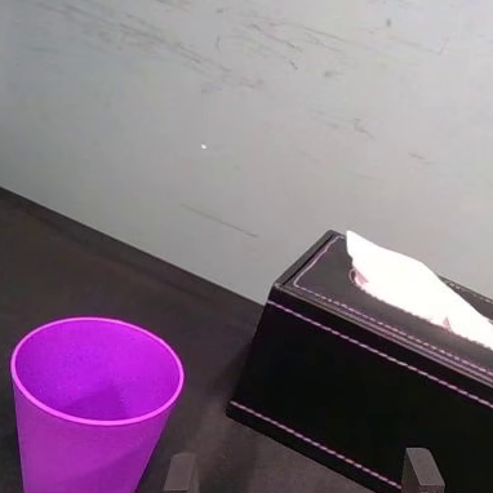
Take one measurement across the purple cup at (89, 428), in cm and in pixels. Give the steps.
Physical span ≈ 5.5 cm
Opposite edges: (19, 436), (165, 420)
Span in the image = sqrt((165 - 19)^2 + (436 - 420)^2) = 147 px
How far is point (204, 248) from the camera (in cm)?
74.2
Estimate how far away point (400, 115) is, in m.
0.586
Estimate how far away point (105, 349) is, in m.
0.226
